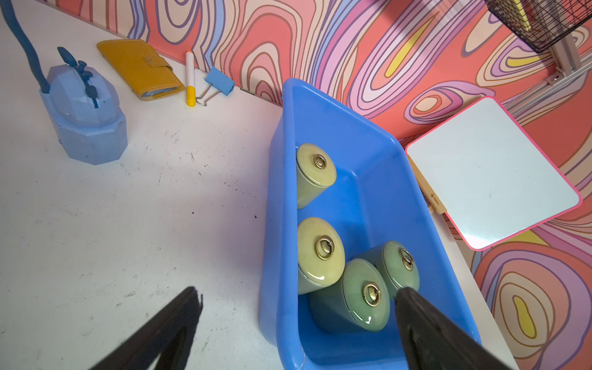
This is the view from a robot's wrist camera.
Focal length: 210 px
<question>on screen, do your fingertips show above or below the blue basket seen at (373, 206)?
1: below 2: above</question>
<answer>1</answer>
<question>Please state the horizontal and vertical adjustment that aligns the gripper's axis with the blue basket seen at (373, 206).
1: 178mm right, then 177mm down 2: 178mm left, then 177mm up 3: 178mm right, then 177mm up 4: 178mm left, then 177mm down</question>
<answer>1</answer>
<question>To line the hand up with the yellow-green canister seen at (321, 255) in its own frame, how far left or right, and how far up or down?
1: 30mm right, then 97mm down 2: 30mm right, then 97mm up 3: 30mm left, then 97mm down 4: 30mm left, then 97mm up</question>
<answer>1</answer>
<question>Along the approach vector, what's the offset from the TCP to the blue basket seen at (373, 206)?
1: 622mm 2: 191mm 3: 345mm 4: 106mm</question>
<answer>3</answer>
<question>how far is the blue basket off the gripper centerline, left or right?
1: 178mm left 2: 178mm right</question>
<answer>2</answer>
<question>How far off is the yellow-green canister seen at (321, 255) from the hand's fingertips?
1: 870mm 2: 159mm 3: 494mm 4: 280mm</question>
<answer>2</answer>
